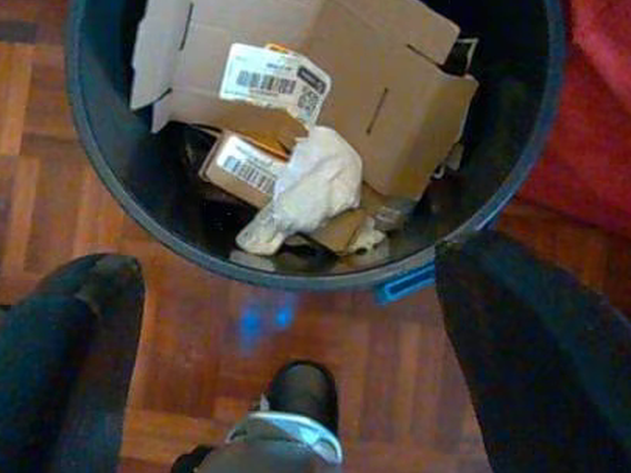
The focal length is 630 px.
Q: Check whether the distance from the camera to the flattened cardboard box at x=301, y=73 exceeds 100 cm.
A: nope
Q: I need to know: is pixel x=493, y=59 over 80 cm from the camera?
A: nope
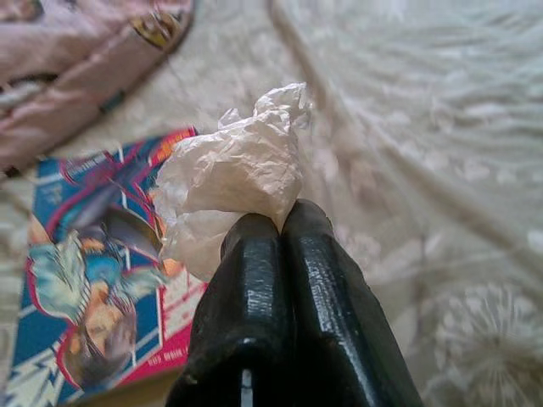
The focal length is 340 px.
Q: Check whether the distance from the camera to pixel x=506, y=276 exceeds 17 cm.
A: yep
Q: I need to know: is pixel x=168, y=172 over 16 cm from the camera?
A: nope
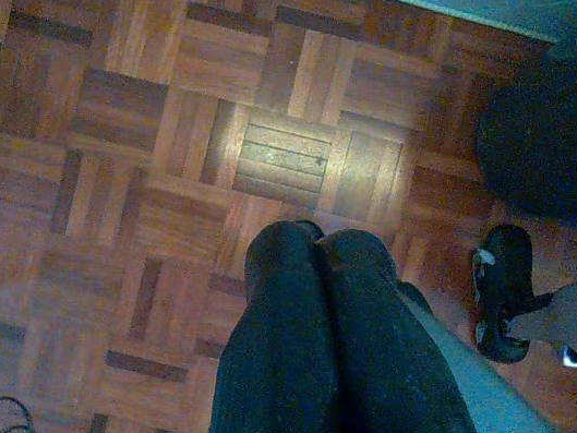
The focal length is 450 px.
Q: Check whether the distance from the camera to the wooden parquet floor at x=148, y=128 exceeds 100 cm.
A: nope
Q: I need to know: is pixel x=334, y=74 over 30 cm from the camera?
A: yep
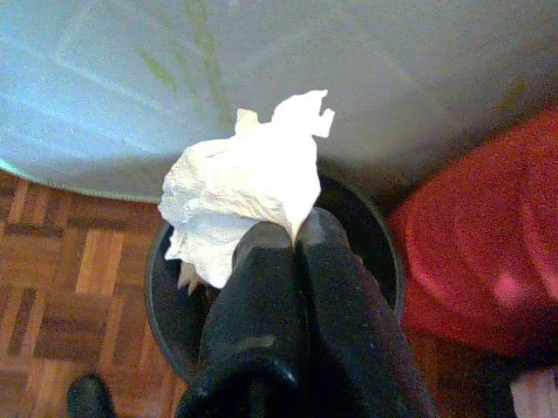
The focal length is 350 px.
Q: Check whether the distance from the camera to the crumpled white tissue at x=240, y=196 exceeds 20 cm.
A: nope
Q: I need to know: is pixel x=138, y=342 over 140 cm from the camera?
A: nope
